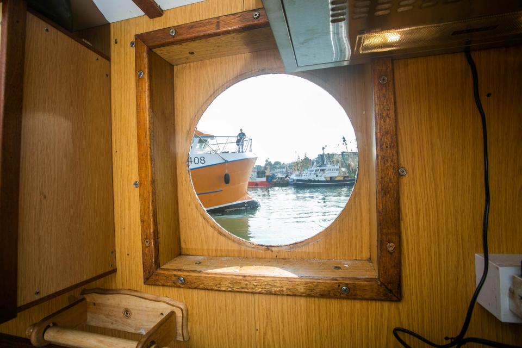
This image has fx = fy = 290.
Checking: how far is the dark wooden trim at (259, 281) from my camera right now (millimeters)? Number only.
448

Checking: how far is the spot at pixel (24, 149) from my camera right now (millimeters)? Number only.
392

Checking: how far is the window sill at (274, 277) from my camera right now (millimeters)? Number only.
446

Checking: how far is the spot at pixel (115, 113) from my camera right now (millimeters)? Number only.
526

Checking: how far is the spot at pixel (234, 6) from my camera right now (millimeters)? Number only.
466

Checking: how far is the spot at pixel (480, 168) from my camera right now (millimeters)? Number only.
399

